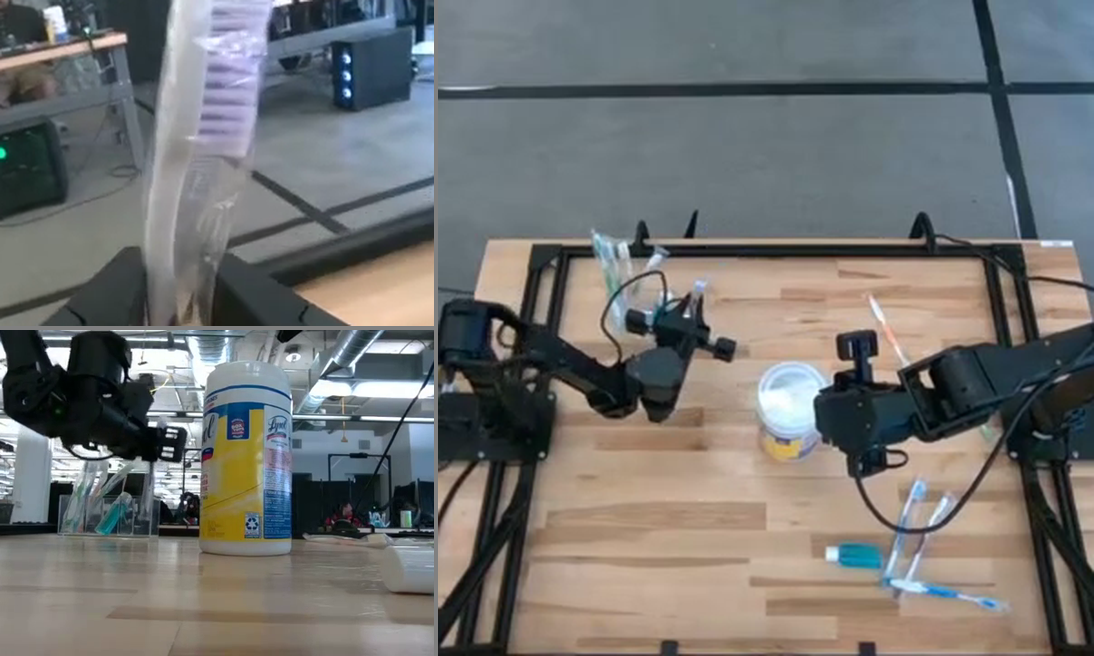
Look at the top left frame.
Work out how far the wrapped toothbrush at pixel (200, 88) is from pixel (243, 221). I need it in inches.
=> about 87.8 inches
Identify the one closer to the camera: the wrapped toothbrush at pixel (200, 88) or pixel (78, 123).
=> the wrapped toothbrush at pixel (200, 88)
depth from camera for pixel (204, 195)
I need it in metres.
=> about 0.087 metres
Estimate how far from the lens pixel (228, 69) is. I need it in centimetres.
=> about 8.6 centimetres
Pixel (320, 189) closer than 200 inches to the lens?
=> yep
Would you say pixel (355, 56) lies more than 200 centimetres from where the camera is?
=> yep
